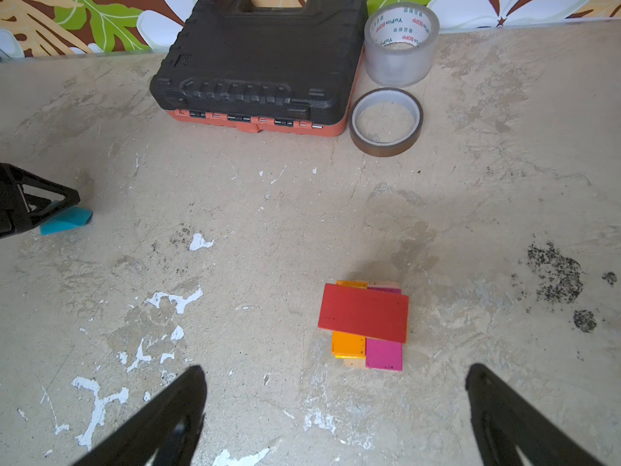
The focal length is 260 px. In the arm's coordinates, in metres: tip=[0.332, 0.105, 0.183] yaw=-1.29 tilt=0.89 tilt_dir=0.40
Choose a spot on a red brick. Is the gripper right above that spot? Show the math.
Red brick: pixel (361, 306)
Going straight down, the gripper lands at: (357, 365)
Offset right in the image: about 0.009 m
Offset up in the image: about 0.037 m
Image right, in the arm's axes = (cos(yaw), sin(yaw)) = (cos(-1.29), sin(-1.29)) = (0.277, -0.961)
Image up, in the arm's axes = (-sin(yaw), cos(yaw)) = (0.961, 0.277)
Move = offset right * image right + offset up * image up = 0.009 * (0.277, -0.961) + 0.037 * (0.961, 0.277) = (0.038, 0.002) m
New position = tip + move = (0.332, 0.105) + (0.038, 0.002) = (0.370, 0.107) m
Distance to move = sqrt(0.038^2 + 0.002^2) = 0.038 m
Lined up (within 0.02 m)? 0.038 >= 0.02, so no
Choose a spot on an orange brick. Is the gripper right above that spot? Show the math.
Orange brick: pixel (348, 343)
Going straight down, the gripper lands at: (357, 365)
Offset right in the image: about -0.005 m
Offset up in the image: about 0.016 m
Image right, in the arm's axes = (cos(yaw), sin(yaw)) = (cos(-1.29), sin(-1.29)) = (0.277, -0.961)
Image up, in the arm's axes = (-sin(yaw), cos(yaw)) = (0.961, 0.277)
Move = offset right * image right + offset up * image up = -0.005 * (0.277, -0.961) + 0.016 * (0.961, 0.277) = (0.014, 0.009) m
New position = tip + move = (0.332, 0.105) + (0.014, 0.009) = (0.346, 0.114) m
Distance to move = sqrt(0.014^2 + 0.009^2) = 0.017 m
Lined up (within 0.02 m)? 0.017 < 0.02, so yes
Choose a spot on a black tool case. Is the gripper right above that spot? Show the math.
Black tool case: pixel (261, 68)
Going straight down, the gripper lands at: (357, 365)
Offset right in the image: about -0.105 m
Offset up in the image: about 0.313 m
Image right, in the arm's axes = (cos(yaw), sin(yaw)) = (cos(-1.29), sin(-1.29)) = (0.277, -0.961)
Image up, in the arm's axes = (-sin(yaw), cos(yaw)) = (0.961, 0.277)
Move = offset right * image right + offset up * image up = -0.105 * (0.277, -0.961) + 0.313 * (0.961, 0.277) = (0.272, 0.188) m
New position = tip + move = (0.332, 0.105) + (0.272, 0.188) = (0.604, 0.293) m
Distance to move = sqrt(0.272^2 + 0.188^2) = 0.331 m
Lined up (within 0.02 m)? 0.331 >= 0.02, so no
